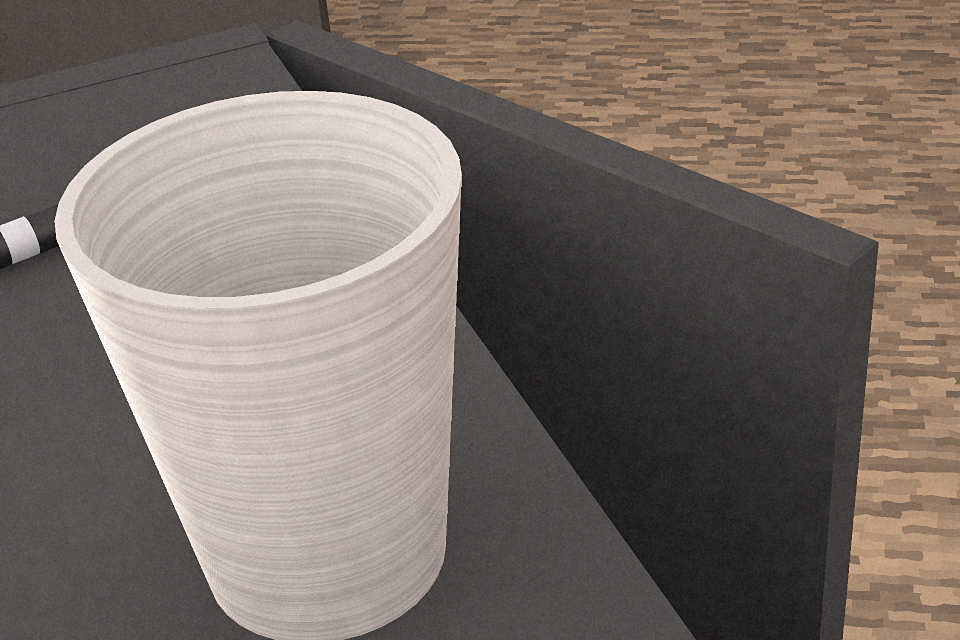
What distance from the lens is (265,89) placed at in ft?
1.628

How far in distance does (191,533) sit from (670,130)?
2.853 metres

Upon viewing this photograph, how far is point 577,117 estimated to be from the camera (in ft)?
10.364

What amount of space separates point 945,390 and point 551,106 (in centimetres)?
112.6

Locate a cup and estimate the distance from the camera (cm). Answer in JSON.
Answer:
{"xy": [294, 379], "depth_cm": 25.8}

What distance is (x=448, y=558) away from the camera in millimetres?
323

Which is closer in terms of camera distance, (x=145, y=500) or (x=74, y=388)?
(x=145, y=500)

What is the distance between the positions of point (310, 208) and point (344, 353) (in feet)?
0.201

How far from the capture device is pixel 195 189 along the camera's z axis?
0.304 metres

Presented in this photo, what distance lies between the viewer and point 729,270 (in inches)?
16.84

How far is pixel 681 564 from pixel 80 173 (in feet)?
0.938

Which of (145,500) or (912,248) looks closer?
(145,500)

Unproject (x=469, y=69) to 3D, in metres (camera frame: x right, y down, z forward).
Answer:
(-0.023, -0.537, 3.361)

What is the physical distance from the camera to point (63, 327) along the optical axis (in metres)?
0.400

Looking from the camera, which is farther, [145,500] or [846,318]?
[846,318]

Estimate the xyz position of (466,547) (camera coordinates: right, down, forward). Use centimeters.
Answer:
(-0.3, 4.7, 32.5)

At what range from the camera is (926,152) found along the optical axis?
2.952 m

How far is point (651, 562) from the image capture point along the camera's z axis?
52.2 cm
